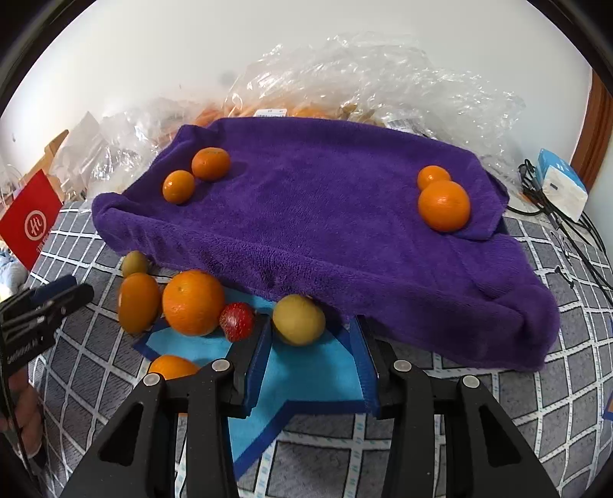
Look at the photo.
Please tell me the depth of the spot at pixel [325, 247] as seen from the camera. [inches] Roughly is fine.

The spot at pixel [325, 247] sits about 6 in away.

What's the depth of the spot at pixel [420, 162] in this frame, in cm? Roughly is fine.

Its depth is about 22 cm.

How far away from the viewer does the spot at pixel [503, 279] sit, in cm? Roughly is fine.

It's 11 cm away.

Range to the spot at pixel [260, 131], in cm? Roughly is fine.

26 cm from the camera.

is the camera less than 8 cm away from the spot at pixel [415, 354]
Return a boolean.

False

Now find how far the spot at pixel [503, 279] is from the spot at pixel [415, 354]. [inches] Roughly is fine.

They're about 3 in apart.

